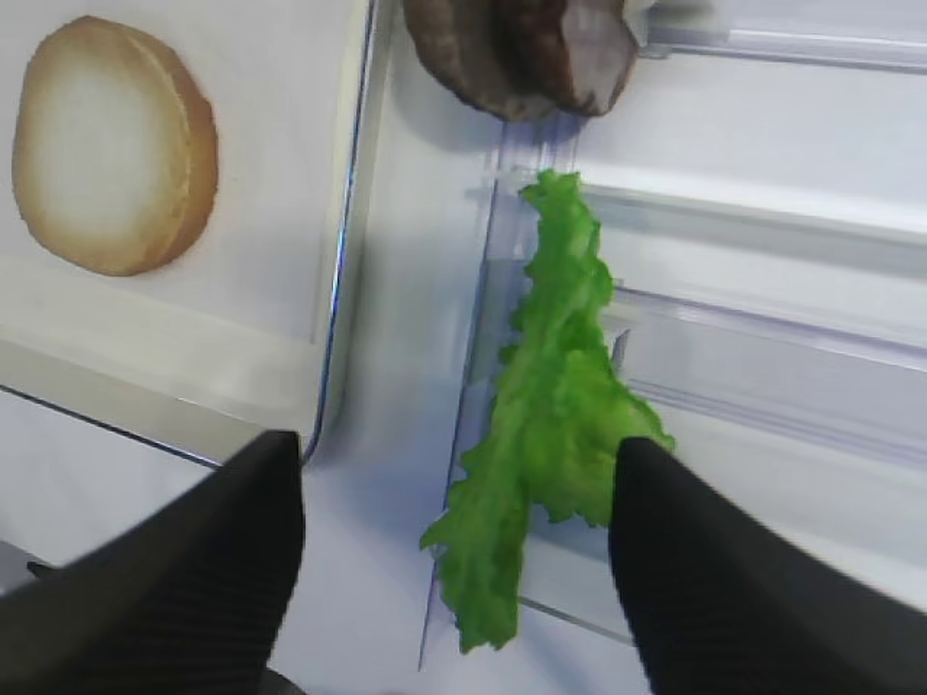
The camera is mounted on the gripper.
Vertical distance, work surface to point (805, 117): 0.0 cm
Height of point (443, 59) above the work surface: 8.1 cm
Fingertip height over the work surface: 11.8 cm
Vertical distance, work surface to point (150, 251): 2.0 cm
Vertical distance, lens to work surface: 22.7 cm
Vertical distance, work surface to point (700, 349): 0.0 cm
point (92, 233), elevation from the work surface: 2.1 cm
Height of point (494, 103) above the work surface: 6.3 cm
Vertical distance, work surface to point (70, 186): 2.1 cm
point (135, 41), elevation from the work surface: 1.9 cm
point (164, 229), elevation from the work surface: 2.0 cm
